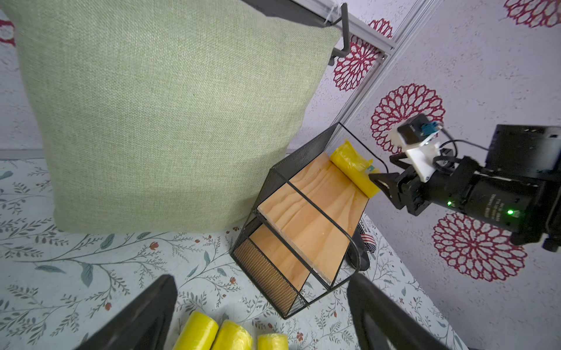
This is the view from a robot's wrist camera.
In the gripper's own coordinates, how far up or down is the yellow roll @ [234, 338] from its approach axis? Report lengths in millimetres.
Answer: The gripper should go 260 millimetres down.
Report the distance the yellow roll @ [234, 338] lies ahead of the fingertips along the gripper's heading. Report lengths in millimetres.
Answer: It's 99 millimetres.
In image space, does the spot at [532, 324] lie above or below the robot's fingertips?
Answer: In the image, the spot at [532, 324] is below the robot's fingertips.
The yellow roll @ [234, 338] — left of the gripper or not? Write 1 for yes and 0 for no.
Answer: 1
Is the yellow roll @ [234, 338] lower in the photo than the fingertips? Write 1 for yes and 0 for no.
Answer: 1.
